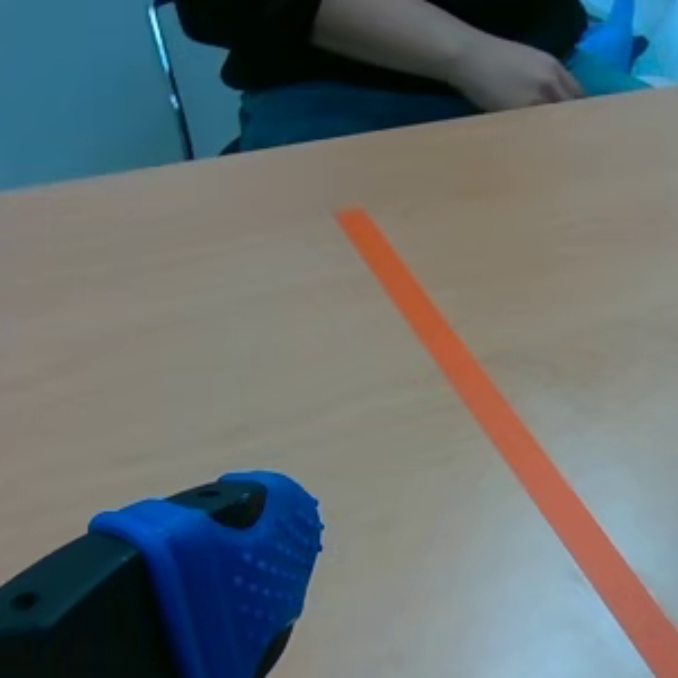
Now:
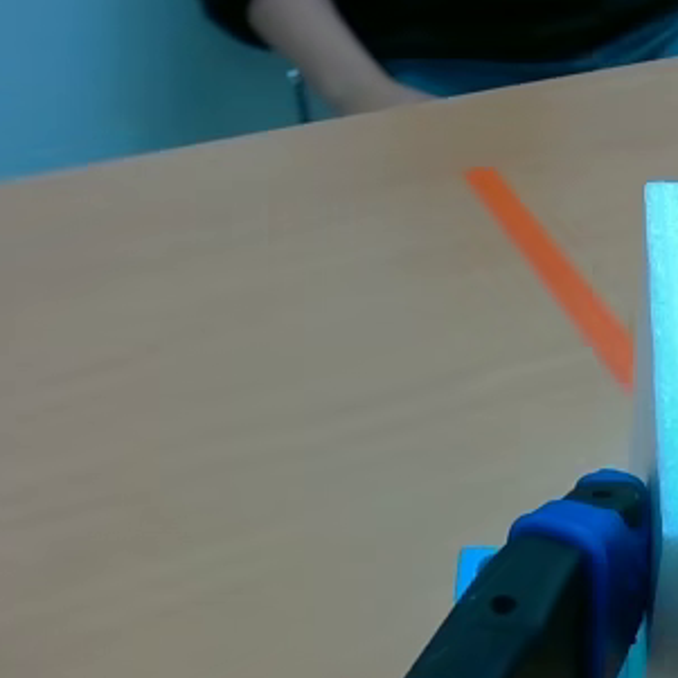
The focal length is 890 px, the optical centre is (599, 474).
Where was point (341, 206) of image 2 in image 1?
[221, 243]
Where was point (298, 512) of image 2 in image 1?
hidden
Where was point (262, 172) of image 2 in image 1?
[144, 208]
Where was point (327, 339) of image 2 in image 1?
[208, 370]
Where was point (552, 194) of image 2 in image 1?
[422, 236]
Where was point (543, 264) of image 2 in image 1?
[411, 302]
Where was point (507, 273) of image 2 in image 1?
[378, 310]
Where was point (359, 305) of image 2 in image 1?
[238, 338]
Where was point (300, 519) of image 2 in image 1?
hidden
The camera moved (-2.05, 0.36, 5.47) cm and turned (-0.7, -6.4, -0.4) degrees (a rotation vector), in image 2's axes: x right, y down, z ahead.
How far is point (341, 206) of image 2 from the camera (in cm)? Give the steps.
Match in image 1: (221, 243)
Lens distortion: small
Corrected for the turn = (221, 243) rotated by (0.7, 6.4, 0.4) degrees = (334, 239)
Disparity in y = 239 − 206 = 33 px
Pixels from centre = 239 − 474 = -235 px
Depth = (focal length × move down − pixels from centre × move ahead) ÷ disparity = (890 × 0.36 − (-235) × 5.47) ÷ 33 = (320.4 − (-1285.45)) ÷ 33 = 1605.85 ÷ 33 = 48.7 cm
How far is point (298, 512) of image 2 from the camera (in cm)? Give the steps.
Match in image 1: hidden, so can't triangulate
Depth ≈ 34.2 cm
